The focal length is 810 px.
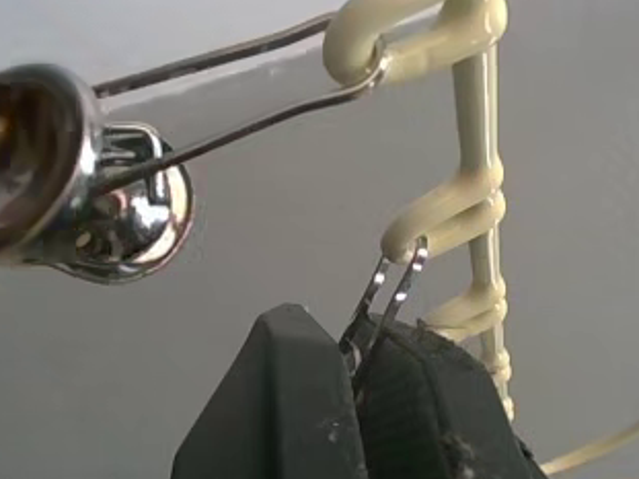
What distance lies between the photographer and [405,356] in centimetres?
8.3

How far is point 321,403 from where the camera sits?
7.2cm

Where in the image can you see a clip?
[379,299]

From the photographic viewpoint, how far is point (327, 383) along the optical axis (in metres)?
0.075

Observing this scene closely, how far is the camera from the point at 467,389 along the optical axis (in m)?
0.079
